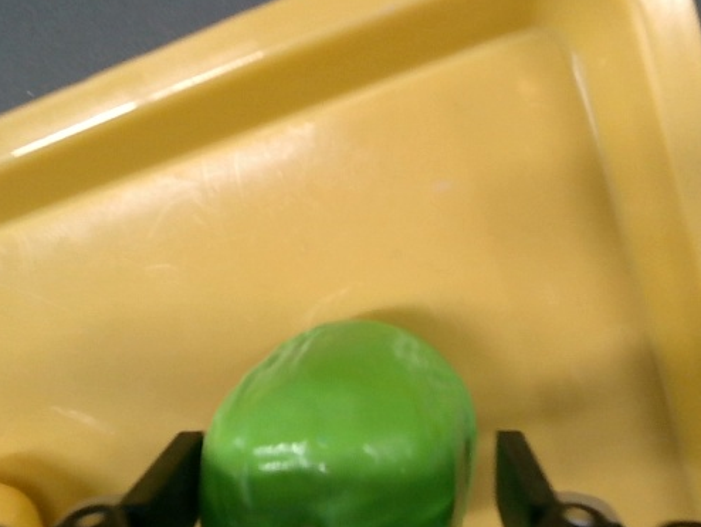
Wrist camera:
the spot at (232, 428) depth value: 131 mm
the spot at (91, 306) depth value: 198 mm
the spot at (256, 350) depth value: 191 mm
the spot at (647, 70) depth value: 135 mm
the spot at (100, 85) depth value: 158 mm
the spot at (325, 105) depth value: 174 mm
